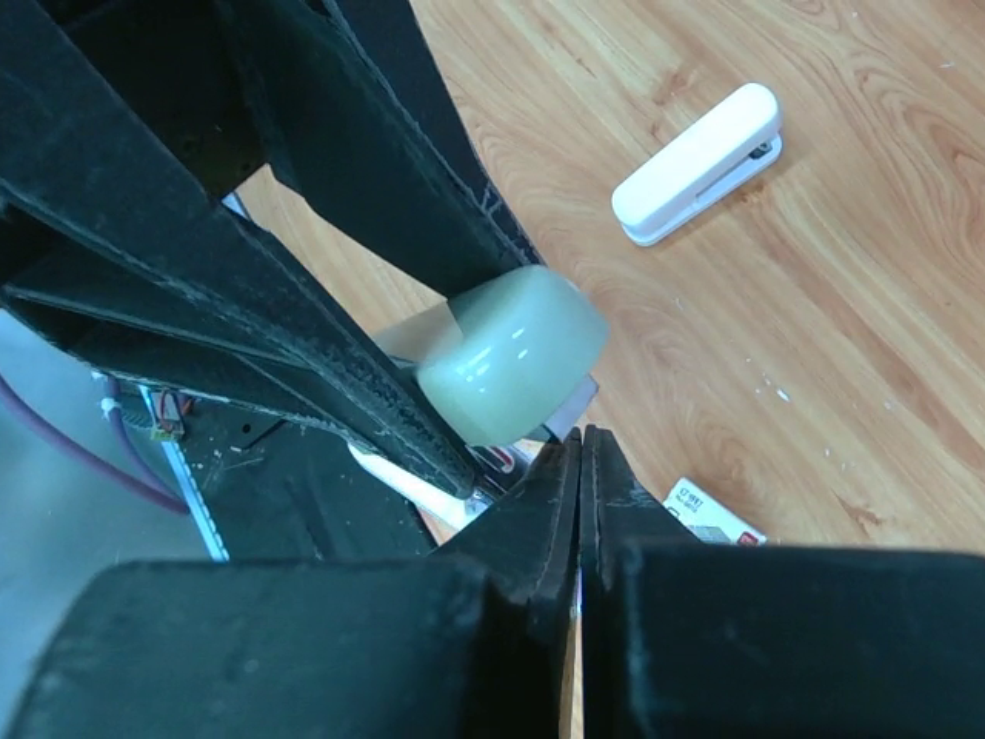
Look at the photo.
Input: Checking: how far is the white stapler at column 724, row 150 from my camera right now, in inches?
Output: 14.0in
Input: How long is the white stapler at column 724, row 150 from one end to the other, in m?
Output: 0.102m
